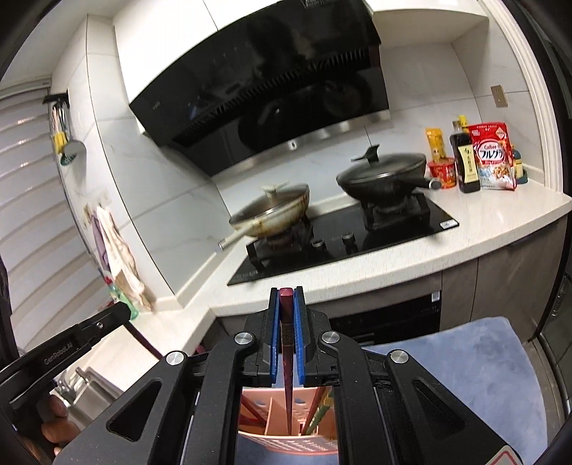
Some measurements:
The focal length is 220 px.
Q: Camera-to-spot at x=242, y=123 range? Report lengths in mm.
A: 792
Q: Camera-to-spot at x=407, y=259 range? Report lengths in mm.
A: 478
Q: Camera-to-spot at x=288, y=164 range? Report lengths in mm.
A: 992
